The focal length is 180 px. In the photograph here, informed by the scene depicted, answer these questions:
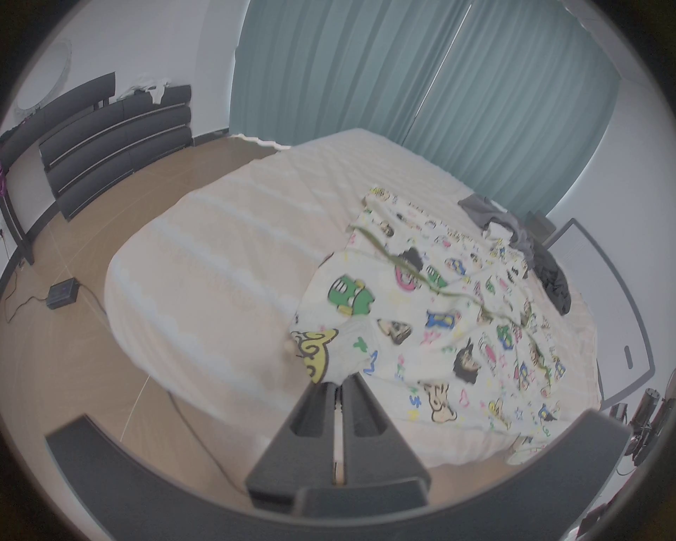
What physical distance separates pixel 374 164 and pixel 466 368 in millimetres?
603

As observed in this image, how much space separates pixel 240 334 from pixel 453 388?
207 millimetres

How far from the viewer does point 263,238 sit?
206 mm

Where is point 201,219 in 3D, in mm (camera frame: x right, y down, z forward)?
(-172, -64, 193)

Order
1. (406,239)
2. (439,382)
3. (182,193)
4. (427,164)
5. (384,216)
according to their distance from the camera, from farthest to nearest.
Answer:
1. (427,164)
2. (182,193)
3. (384,216)
4. (406,239)
5. (439,382)

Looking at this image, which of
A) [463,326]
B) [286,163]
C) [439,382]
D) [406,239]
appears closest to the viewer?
[439,382]

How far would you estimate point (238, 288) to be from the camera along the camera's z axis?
0.519ft

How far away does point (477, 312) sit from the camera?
0.765ft

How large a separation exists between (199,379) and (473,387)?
27.0cm

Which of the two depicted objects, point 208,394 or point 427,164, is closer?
point 208,394

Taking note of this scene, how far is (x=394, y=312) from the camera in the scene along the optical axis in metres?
0.190

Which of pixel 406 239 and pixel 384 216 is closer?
pixel 406 239

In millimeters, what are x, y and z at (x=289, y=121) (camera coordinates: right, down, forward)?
(-434, -1337, 1330)

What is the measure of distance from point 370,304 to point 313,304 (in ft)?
0.194

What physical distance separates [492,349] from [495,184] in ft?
5.822

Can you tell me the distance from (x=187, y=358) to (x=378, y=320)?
177 mm

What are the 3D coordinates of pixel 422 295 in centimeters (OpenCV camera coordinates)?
(10.5, 3.1, 21.3)

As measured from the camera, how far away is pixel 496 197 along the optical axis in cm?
128.2

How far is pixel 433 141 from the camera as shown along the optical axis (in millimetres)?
1162

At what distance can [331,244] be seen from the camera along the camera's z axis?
23.4 centimetres

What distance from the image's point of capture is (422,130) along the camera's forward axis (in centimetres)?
112.7

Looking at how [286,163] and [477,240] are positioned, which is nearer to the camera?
[286,163]

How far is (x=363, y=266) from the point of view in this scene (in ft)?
0.685
